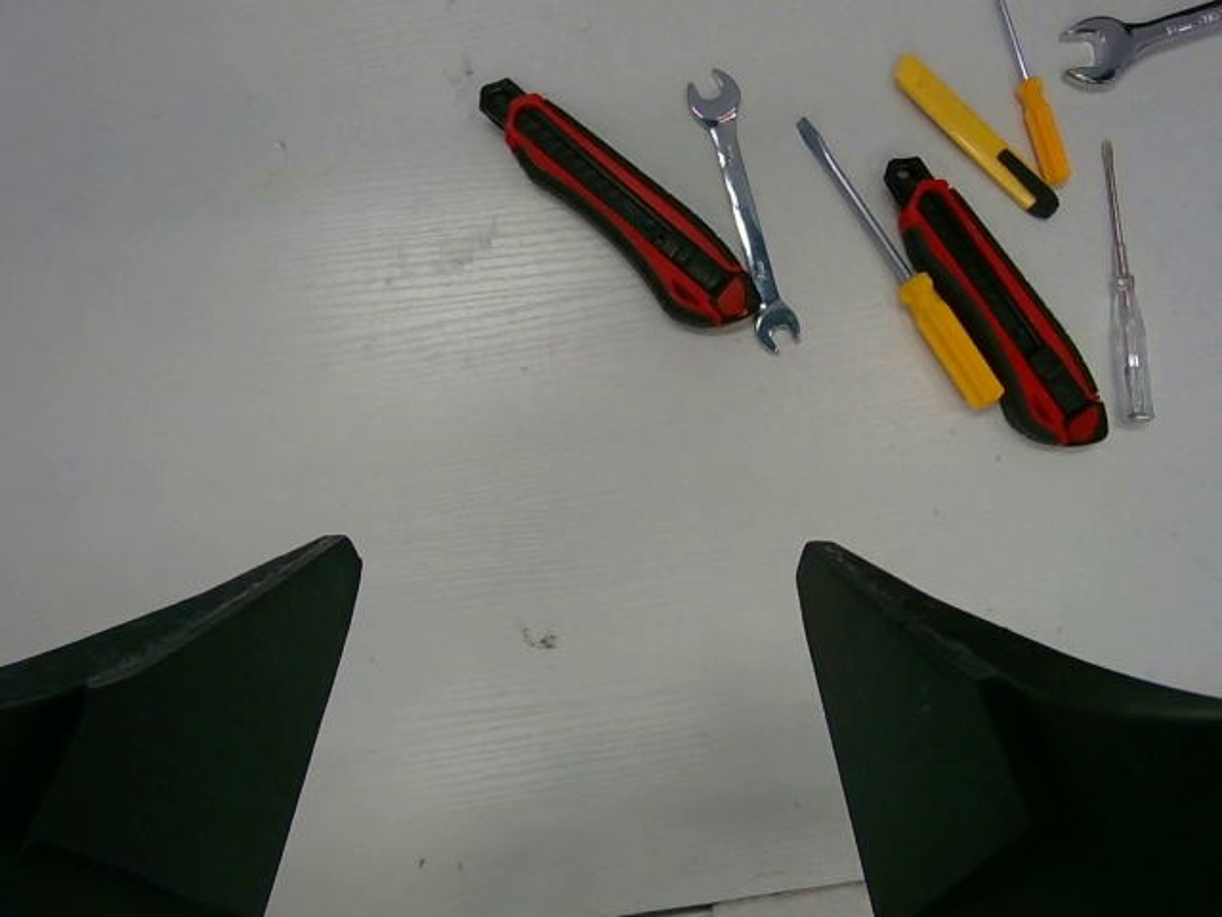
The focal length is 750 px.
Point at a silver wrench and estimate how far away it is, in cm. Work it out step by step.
Position in the image: (741, 211)
Edge pixels: (713, 95), (781, 328)
Span in pixels = sqrt((781 - 713)**2 + (328 - 95)**2) = 243 px
Physical span ~ 11.5 cm
Distance from the camera = focal length * physical span / span in pixels = 750 * 11.5 / 243 = 35.5 cm
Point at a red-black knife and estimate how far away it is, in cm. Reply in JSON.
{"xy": [615, 201], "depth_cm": 33.5}
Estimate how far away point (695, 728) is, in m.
0.355
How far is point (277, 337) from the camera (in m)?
0.354
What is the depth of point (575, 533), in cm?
35.4
